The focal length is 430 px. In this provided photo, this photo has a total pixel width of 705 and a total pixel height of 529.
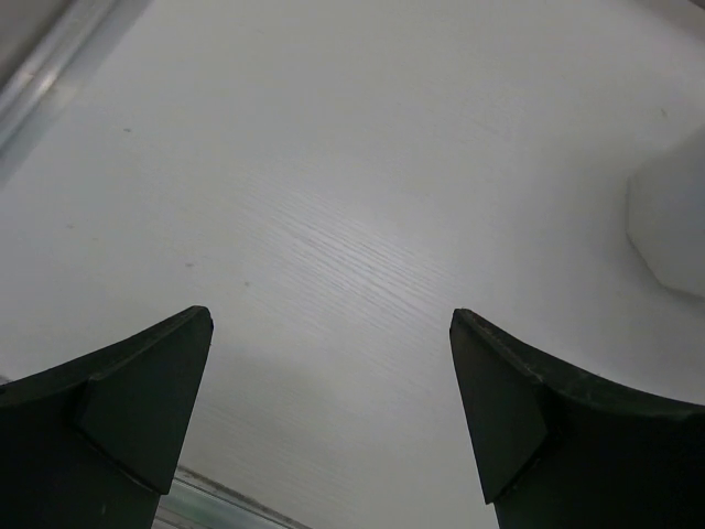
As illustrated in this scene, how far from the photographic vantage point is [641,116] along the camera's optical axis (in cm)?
46.4

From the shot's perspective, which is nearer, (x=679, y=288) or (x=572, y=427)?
(x=572, y=427)

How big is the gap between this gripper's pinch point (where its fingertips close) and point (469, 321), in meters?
0.05

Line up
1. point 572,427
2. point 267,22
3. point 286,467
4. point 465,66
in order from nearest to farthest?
point 572,427
point 286,467
point 267,22
point 465,66

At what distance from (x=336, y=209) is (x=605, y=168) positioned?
0.29 meters

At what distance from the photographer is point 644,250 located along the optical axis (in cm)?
41.1

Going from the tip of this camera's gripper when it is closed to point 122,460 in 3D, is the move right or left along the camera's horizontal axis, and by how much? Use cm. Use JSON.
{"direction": "left", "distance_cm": 4.2}

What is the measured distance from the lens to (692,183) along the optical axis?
0.35 metres

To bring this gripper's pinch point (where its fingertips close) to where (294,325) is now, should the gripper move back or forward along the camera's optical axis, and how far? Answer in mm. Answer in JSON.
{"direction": "forward", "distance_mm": 204}

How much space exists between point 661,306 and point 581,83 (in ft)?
0.81

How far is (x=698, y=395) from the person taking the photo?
410 millimetres

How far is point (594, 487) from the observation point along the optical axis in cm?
6.6

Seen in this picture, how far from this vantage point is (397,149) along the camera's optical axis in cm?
40.1

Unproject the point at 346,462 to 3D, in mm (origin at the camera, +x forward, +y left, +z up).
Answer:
(340, -2, -153)

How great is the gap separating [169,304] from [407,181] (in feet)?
0.76

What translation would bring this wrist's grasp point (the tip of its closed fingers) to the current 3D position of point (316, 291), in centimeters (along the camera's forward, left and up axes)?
(21.2, 1.8, -0.2)

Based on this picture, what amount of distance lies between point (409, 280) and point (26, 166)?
0.32m

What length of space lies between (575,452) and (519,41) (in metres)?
0.49

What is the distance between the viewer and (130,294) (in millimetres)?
334

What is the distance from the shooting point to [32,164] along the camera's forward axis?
13.39 inches

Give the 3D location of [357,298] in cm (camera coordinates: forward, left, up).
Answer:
(36.7, -1.1, -2.5)

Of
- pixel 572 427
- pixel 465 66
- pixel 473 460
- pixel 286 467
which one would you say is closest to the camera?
pixel 572 427

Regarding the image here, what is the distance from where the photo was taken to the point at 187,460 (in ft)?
1.05

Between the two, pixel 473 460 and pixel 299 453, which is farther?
pixel 473 460

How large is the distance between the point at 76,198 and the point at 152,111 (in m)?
0.10

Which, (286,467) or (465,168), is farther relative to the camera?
(465,168)

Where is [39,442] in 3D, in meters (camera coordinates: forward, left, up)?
(0.067, 0.048, -0.027)
